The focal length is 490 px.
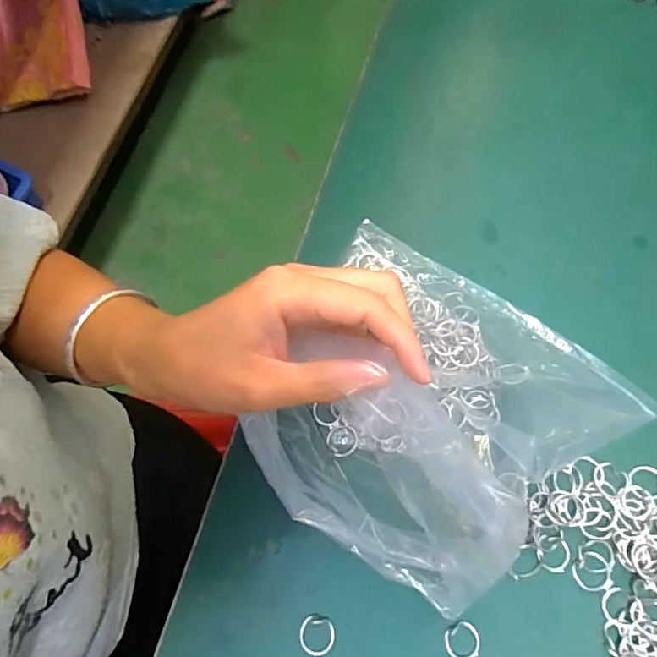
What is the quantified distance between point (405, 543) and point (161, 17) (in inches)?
43.97

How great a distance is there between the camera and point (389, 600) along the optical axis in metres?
0.299

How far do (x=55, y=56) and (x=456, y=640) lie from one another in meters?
1.150

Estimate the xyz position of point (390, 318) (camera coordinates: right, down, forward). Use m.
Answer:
(0.025, -0.004, 0.199)

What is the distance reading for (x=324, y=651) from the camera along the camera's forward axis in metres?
0.292

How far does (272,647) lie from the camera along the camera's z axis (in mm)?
293

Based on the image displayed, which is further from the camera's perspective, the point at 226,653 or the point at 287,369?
the point at 226,653

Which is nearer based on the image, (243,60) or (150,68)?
(150,68)

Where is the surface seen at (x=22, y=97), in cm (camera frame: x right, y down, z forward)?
(-59.4, -44.9, 96.3)

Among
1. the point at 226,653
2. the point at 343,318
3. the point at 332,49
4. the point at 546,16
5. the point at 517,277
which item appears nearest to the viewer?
the point at 343,318

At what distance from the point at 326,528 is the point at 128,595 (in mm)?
212

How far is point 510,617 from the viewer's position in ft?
0.978

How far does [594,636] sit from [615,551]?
0.051m

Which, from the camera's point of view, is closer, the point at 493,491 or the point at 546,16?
the point at 493,491

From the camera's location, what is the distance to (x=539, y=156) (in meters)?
0.381

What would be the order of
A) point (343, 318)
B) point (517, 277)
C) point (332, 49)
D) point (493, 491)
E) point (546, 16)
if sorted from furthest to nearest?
point (332, 49), point (546, 16), point (517, 277), point (493, 491), point (343, 318)

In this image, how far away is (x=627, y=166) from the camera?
0.376m

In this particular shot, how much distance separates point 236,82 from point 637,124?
1108 mm

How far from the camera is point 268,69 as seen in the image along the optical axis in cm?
126.0

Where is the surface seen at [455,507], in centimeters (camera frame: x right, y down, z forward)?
(7.8, 11.0, 30.2)

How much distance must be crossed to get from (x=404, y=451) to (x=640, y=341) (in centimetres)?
18.9

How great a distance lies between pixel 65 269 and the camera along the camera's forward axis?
32.5 centimetres

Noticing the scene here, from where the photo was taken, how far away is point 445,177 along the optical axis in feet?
1.240
